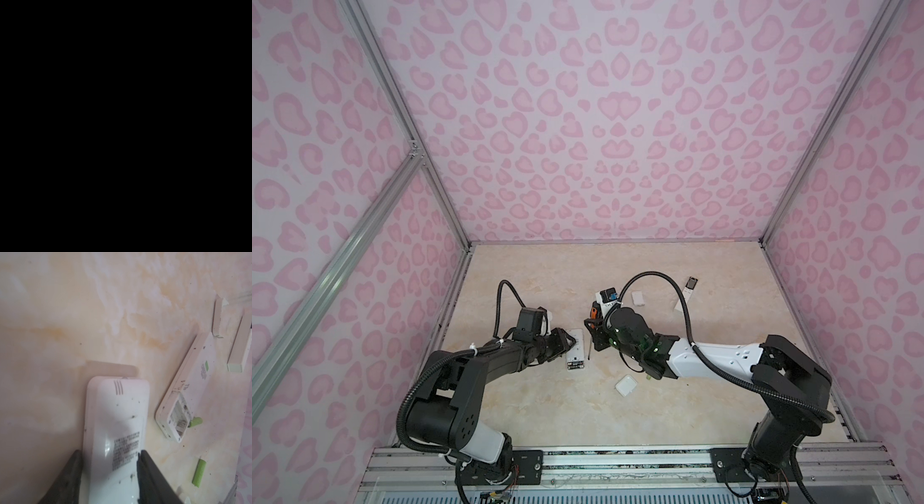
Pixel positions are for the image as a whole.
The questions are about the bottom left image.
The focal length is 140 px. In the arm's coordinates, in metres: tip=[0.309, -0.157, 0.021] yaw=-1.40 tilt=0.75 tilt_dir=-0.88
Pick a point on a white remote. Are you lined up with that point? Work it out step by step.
White remote: at (116, 408)
Spot straight below the gripper: (108, 459)
Error right in the picture ≈ 0.006 m
Error up in the picture ≈ 0.033 m
Picture right, in the arm's axes = (cos(yaw), sin(yaw)) = (cos(-1.40), sin(-1.40)) = (0.170, -0.985)
Picture up, in the arm's axes = (-sin(yaw), cos(yaw)) = (0.985, 0.170)
Move = error right × picture right + error up × picture up = 0.006 × (0.170, -0.985) + 0.033 × (0.985, 0.170) = (0.034, 0.000) m
New position = tip + move = (0.309, -0.157) + (0.034, 0.000) = (0.343, -0.157) m
Length of the move = √(0.034² + 0.000²) = 0.034 m
Lined up (within 0.02 m)? 0.034 ≥ 0.02, so no
